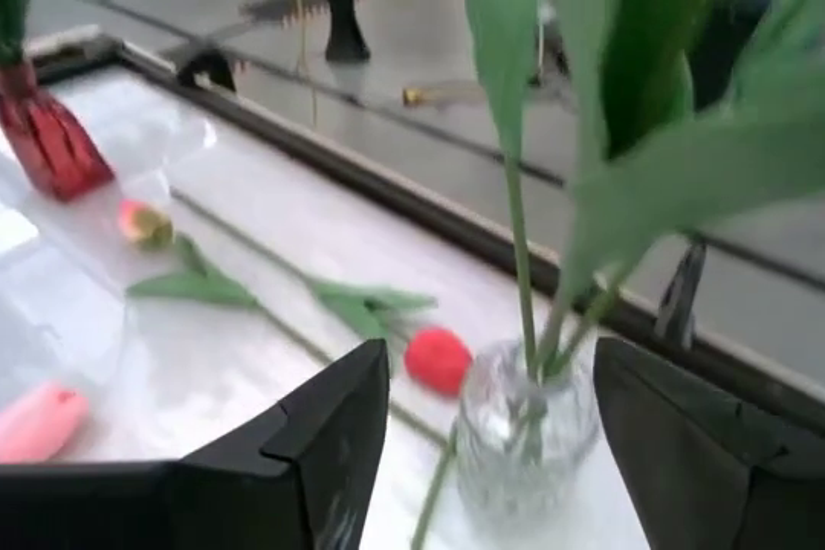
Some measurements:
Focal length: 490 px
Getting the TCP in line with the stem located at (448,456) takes 1 centimeter to the left and 13 centimeters down.
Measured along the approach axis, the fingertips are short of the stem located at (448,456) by 13 centimeters.
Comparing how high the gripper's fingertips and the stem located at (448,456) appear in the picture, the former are higher.
